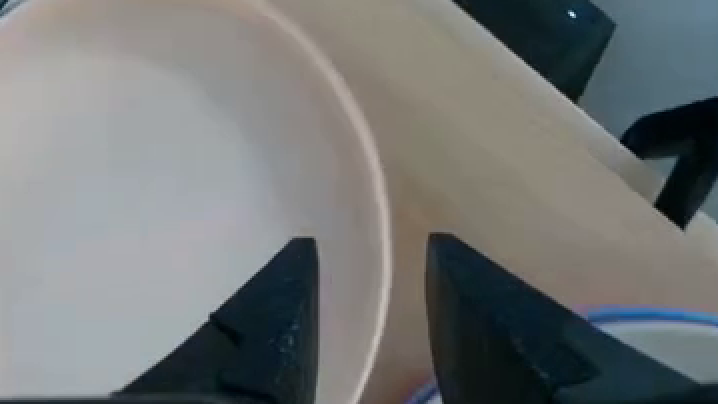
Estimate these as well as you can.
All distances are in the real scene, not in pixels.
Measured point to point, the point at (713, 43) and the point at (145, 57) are 123.3 centimeters apart.
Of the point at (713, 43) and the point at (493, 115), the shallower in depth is the point at (493, 115).
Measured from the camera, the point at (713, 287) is 23.8 centimeters away.
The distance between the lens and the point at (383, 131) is 24.3 centimeters.
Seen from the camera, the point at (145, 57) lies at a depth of 24.2 centimeters.
